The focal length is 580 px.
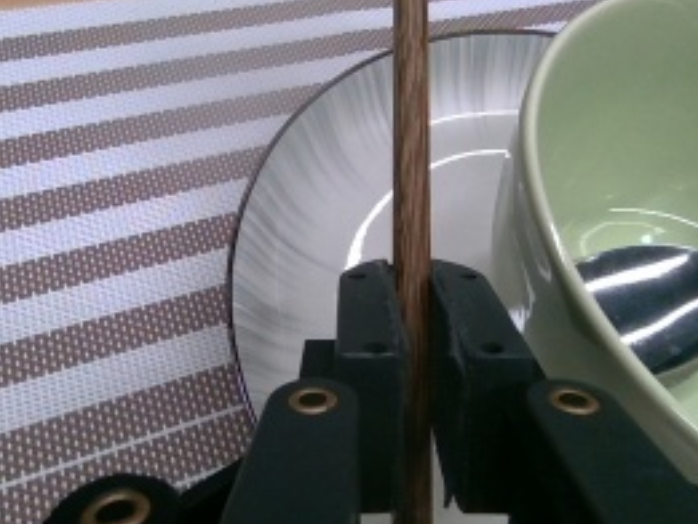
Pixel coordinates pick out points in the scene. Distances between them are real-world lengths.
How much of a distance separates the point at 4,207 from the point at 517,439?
0.156m

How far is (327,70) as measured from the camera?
0.210 m

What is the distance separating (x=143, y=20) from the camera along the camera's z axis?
21.2 centimetres

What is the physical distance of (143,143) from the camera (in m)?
0.183

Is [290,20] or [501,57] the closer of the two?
[501,57]

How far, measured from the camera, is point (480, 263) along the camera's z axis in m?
0.167

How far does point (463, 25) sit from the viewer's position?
0.234m

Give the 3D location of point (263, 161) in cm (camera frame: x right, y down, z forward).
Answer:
(-2.1, -2.5, 14.5)

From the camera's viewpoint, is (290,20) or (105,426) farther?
(290,20)

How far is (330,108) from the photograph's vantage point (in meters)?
0.162

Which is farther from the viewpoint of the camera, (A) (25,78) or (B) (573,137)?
(A) (25,78)

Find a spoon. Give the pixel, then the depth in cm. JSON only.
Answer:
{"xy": [667, 300], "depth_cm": 13.2}

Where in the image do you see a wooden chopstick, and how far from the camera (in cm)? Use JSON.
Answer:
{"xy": [407, 118], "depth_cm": 10.5}

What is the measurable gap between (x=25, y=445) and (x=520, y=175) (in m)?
0.124

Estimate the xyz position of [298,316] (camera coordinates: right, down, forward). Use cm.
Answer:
(-1.3, 1.4, 14.3)

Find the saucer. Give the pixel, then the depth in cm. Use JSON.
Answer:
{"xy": [319, 209], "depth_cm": 15.8}

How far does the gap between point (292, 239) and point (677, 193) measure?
0.106 meters

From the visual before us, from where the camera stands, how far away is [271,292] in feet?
0.454

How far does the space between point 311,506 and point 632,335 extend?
10.2cm

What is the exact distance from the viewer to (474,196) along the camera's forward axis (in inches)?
7.01
